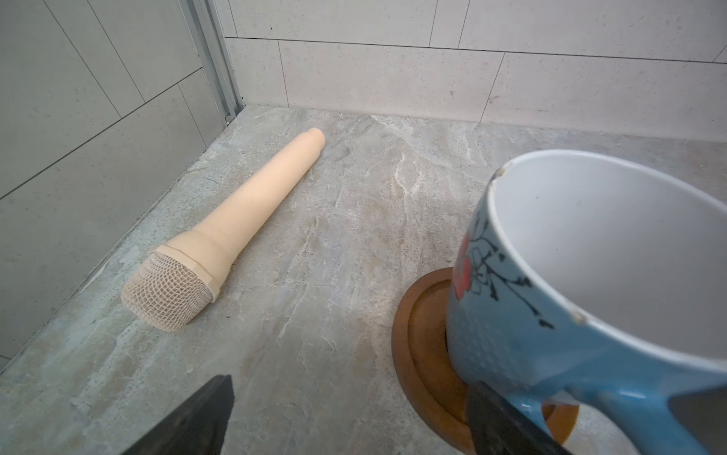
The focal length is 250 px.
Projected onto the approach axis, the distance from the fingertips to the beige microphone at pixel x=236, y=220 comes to 11.9 cm.
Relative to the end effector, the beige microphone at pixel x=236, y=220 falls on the left.
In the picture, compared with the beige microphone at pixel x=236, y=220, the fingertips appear lower.
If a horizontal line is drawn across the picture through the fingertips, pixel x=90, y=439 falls below it.
